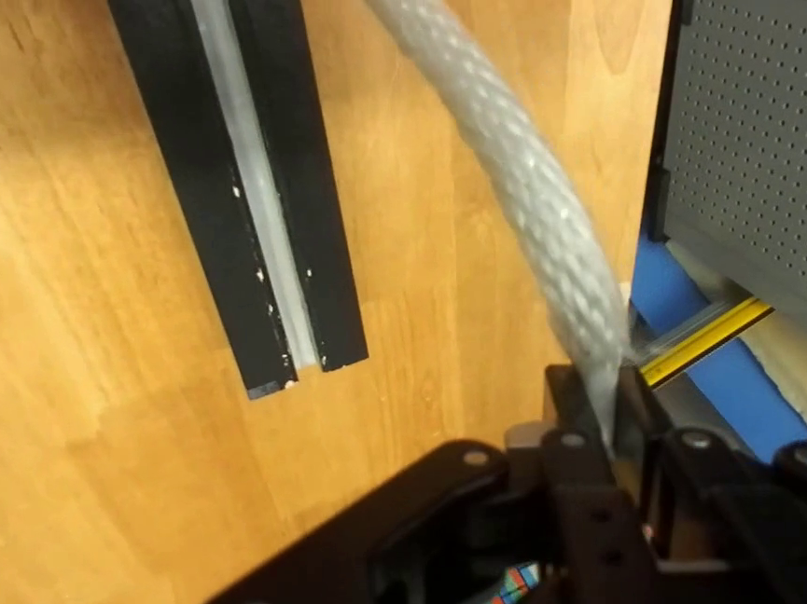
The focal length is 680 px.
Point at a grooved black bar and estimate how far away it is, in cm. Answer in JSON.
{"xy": [215, 234], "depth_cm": 30.6}
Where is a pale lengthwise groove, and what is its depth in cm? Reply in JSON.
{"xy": [273, 239], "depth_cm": 32.1}
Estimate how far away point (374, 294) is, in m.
0.432
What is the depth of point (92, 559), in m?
0.451
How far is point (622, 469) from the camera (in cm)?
14.9
